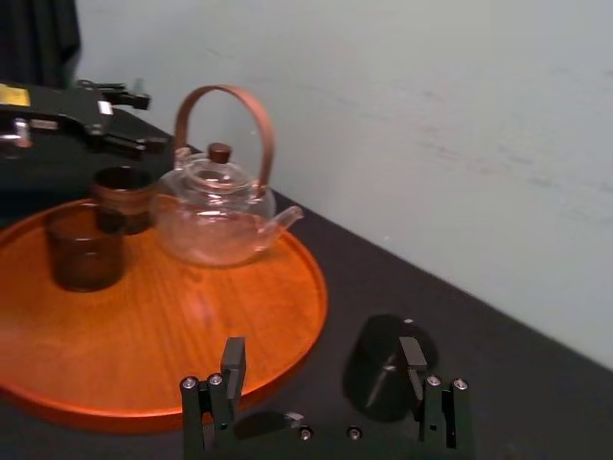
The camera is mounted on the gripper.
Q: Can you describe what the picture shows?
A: A gripper's fingers reach toward a dark cup on a black surface, next to a round orange-brown tray holding a glass teapot and two more cups, with another robot gripper at the left.
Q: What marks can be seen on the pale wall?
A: The wall has faint grey smudges and scuffs on it.
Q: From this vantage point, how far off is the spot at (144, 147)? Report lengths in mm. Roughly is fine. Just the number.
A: 401
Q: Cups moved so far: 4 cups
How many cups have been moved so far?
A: So far, 4 cups have been moved.
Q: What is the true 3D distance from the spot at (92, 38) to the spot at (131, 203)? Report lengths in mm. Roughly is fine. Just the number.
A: 717
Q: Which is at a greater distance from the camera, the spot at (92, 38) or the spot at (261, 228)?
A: spot at (92, 38)
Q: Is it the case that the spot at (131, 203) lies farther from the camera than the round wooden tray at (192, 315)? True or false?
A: True.
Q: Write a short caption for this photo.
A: A clear teapot and dark cups are set out near a robot gripper.
